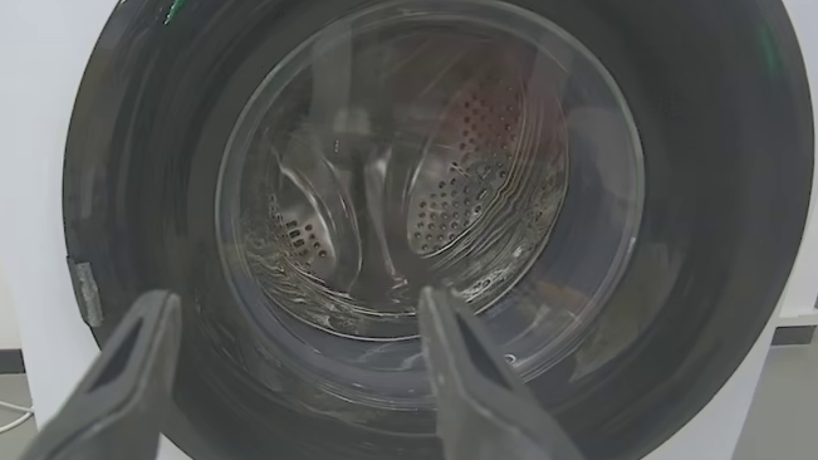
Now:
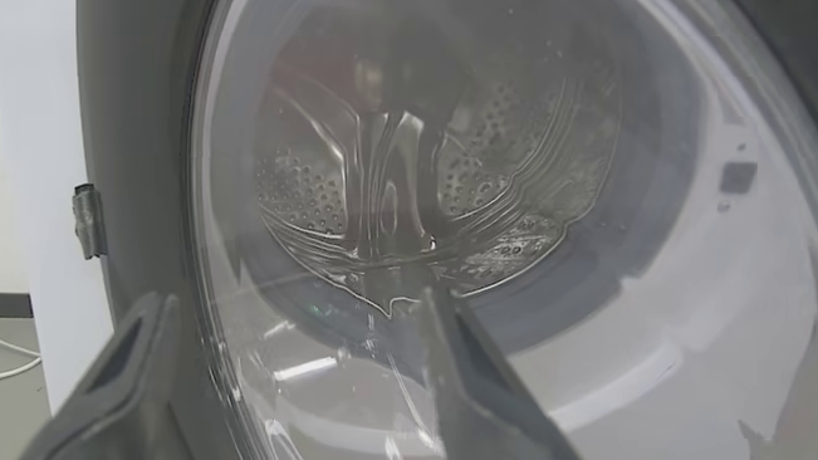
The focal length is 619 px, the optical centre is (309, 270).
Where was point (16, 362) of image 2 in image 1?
[8, 418]
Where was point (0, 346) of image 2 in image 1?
out of view
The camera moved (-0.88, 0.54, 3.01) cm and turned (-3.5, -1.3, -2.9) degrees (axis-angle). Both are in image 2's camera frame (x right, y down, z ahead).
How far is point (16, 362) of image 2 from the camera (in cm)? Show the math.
In image 1: (8, 418)
Lens distortion: small
Without the rotation = (8, 418) rotated by (3.5, 1.3, 2.9) degrees = (23, 363)
Parallax in x = 23 - 16 = 7 px, too small to triangulate
Depth by eye ≈ 102.3 cm
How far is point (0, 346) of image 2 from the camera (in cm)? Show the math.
In image 1: out of view, so can't triangulate
Depth by eye ≈ 106.5 cm
